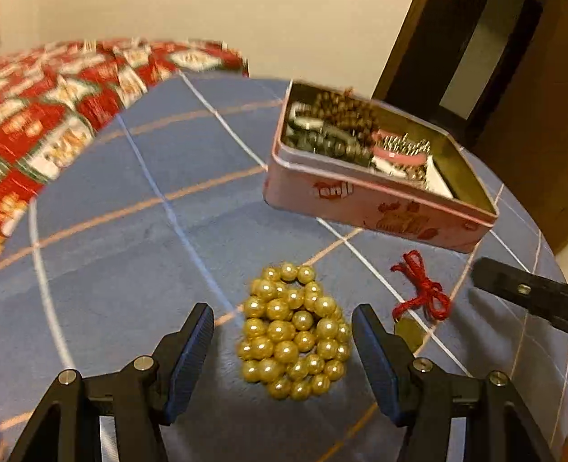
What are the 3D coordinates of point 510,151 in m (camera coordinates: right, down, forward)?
(1.253, -0.445, 1.107)

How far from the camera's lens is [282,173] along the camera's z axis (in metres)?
0.175

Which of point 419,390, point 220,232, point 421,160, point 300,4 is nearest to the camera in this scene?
point 419,390

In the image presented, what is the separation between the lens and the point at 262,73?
50.15 inches

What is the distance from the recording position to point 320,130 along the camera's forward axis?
8.97 inches

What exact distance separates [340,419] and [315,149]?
0.619ft

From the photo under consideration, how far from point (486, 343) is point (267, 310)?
0.169m

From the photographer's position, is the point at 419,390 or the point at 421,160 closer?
the point at 419,390

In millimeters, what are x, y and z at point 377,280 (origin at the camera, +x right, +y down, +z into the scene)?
(62, 33, 174)

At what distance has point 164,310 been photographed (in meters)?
0.128

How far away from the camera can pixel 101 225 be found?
144mm

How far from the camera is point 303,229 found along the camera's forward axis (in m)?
0.188

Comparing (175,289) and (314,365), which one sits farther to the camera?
(175,289)

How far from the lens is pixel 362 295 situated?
0.164 metres

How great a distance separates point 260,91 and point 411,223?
0.777ft

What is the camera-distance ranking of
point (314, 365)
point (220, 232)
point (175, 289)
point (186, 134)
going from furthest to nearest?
point (186, 134) > point (220, 232) > point (175, 289) > point (314, 365)

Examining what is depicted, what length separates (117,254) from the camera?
13.6cm

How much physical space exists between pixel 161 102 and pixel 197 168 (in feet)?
0.364

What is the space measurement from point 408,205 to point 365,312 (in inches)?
4.24

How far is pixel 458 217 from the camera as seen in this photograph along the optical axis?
0.185 meters

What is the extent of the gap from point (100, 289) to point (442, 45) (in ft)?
10.588

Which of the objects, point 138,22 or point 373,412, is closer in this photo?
point 373,412

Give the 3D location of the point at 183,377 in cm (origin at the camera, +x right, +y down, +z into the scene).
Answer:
(-3.2, 4.6, 7.5)
